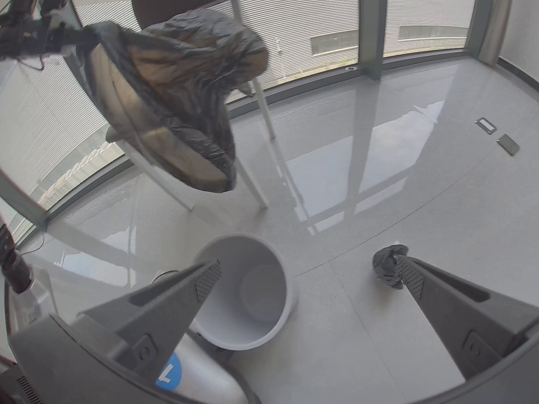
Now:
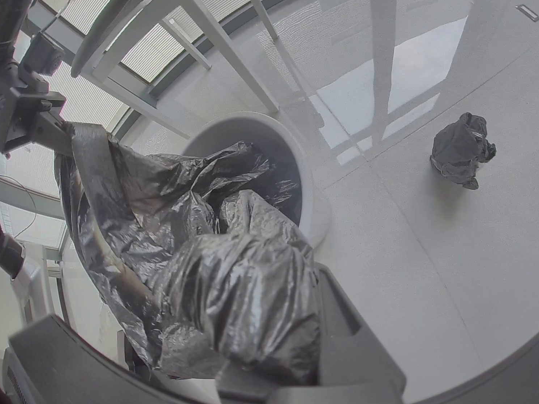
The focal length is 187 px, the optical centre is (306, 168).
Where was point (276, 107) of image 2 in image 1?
[266, 204]
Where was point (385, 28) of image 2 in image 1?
[360, 147]
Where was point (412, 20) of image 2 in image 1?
[382, 140]
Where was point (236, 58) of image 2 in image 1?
[245, 173]
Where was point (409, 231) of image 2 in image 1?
[354, 313]
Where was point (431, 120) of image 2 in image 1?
[380, 232]
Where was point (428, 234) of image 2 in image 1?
[368, 316]
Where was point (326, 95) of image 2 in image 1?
[306, 198]
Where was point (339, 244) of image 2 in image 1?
[301, 318]
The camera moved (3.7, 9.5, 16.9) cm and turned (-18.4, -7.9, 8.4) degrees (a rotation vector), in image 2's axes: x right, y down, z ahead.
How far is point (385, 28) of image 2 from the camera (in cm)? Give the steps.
Same point in image 1: (360, 147)
Lens distortion: too large to triangulate
Estimated depth ≈ 49.8 cm
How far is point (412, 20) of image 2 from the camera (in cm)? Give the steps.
Same point in image 1: (382, 140)
Lens distortion: too large to triangulate
Estimated depth ≈ 47.8 cm
